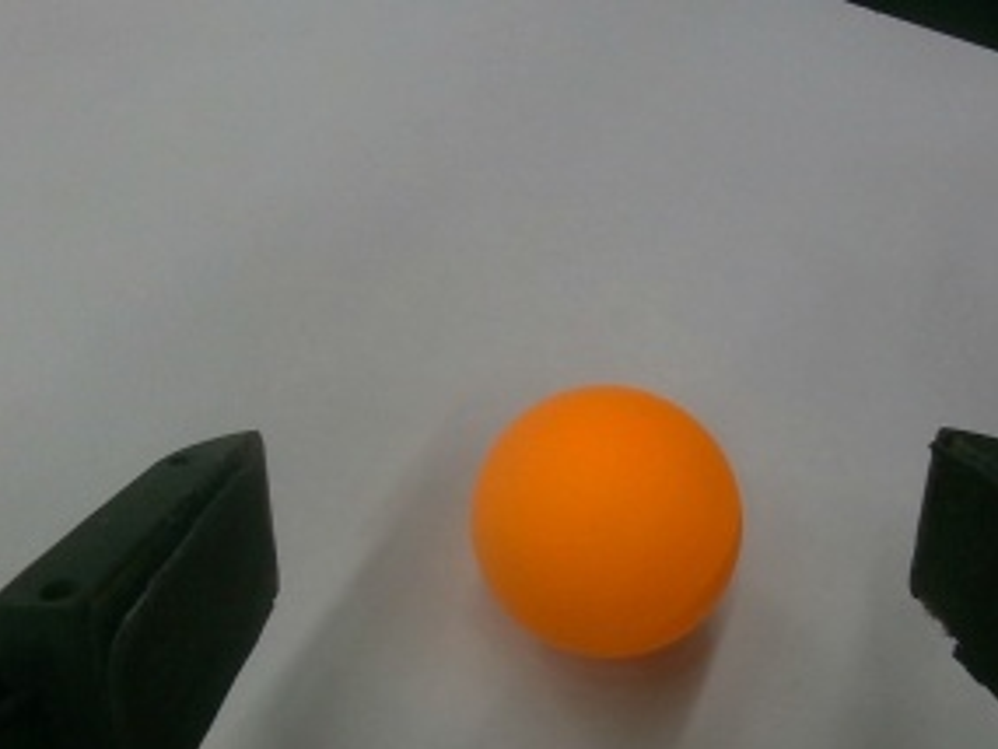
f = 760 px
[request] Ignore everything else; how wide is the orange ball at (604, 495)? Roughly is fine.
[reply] It measures about 4 centimeters.
